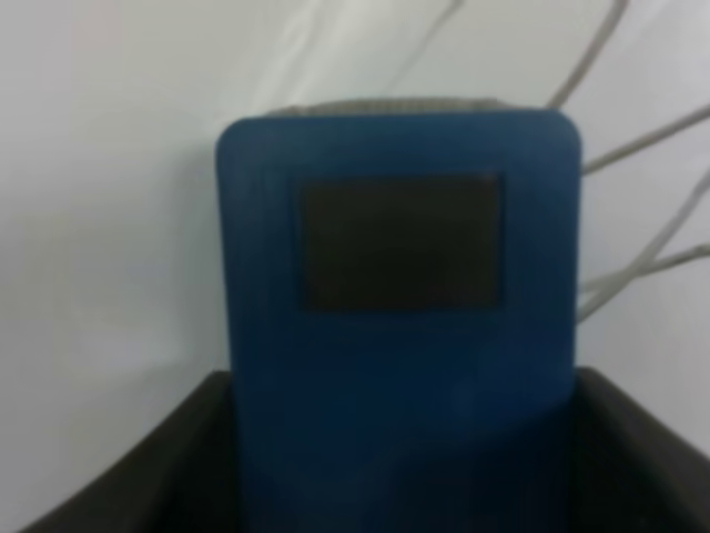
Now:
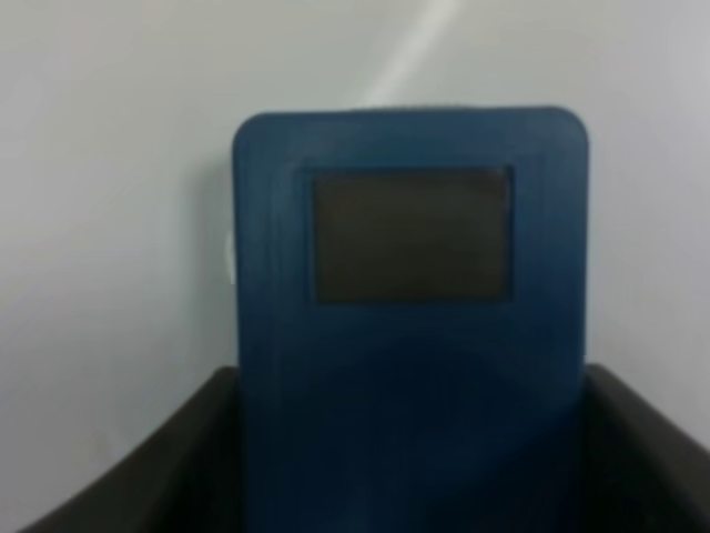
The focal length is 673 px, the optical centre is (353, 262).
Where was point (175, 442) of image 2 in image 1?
on the gripper
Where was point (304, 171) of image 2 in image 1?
moved
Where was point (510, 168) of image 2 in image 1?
moved
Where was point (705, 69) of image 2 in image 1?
out of view
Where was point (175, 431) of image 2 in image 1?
on the gripper
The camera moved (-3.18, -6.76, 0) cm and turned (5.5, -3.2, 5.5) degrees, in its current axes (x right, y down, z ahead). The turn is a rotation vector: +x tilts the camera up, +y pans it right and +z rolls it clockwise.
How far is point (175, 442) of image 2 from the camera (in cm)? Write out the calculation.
Same point in image 1: it moves with the camera, so can't triangulate
Depth ≈ 8.7 cm
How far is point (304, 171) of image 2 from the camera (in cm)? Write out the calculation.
Same point in image 1: it moved, so can't triangulate
Depth ≈ 9.3 cm
